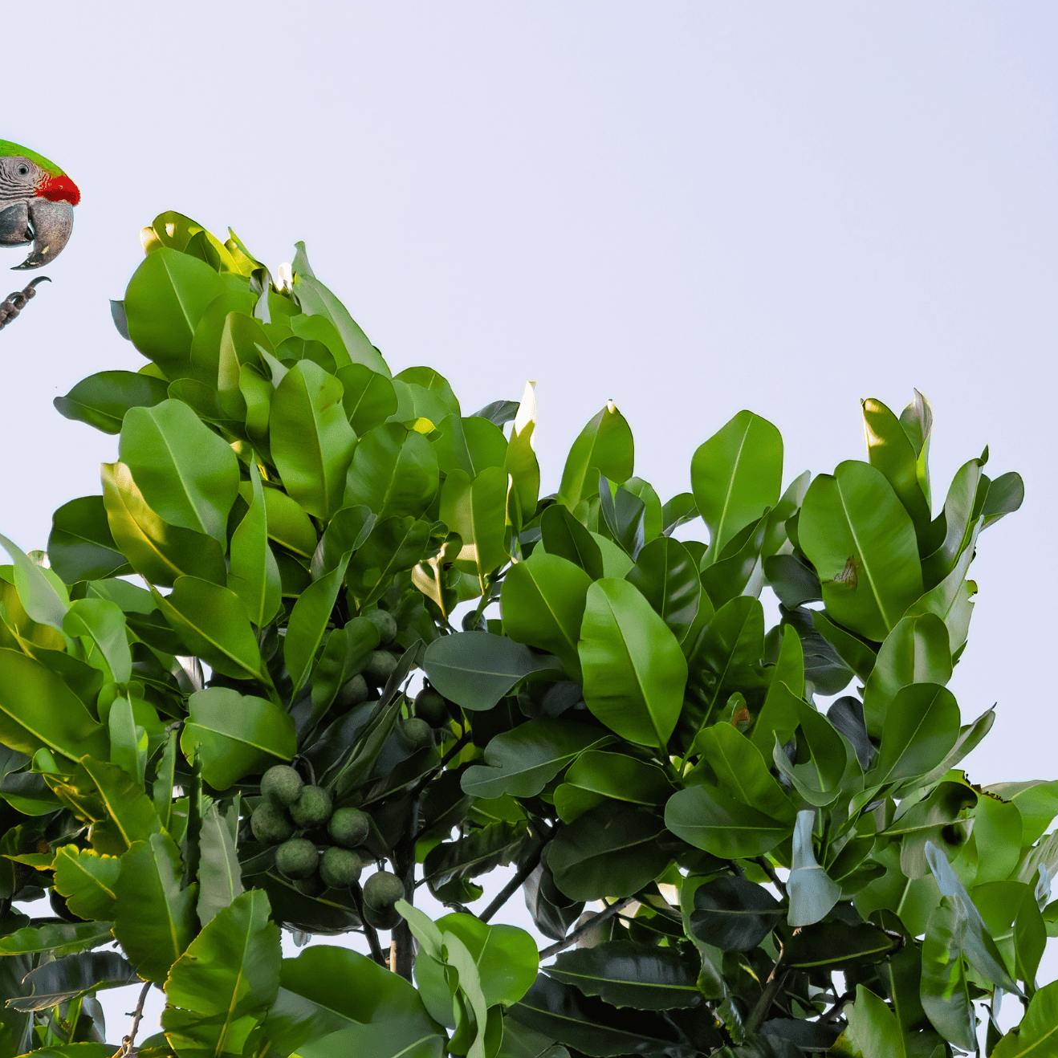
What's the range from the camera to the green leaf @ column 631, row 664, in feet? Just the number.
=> 4.5
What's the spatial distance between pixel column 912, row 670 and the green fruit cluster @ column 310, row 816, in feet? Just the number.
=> 1.4
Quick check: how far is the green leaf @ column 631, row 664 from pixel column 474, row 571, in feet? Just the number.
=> 0.6
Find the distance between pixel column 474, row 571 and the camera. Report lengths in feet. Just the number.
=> 5.0
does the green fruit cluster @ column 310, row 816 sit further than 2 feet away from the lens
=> Yes
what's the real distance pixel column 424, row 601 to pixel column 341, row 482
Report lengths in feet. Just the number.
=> 0.4
